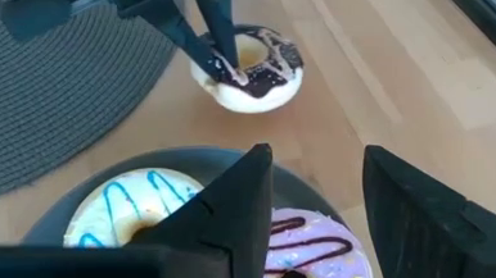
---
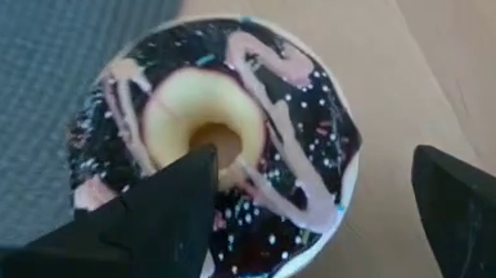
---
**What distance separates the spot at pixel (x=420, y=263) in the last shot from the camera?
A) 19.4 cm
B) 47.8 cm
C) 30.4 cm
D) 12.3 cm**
D

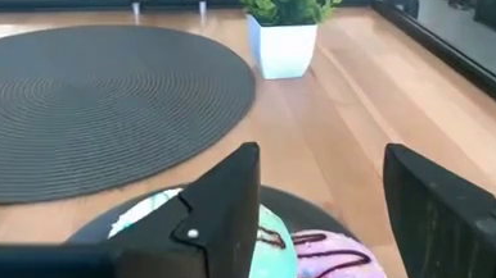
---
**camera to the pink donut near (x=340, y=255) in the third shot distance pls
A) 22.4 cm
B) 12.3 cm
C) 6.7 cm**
A

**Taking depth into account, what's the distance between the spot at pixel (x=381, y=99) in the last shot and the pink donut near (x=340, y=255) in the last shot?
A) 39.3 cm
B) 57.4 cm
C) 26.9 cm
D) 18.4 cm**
C

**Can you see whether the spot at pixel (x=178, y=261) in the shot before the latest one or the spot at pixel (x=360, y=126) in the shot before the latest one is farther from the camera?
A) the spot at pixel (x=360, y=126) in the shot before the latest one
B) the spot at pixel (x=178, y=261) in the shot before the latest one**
A

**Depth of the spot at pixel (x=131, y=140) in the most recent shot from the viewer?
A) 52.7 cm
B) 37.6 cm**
B

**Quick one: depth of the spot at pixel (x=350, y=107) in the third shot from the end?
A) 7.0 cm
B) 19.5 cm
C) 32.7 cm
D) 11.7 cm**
C

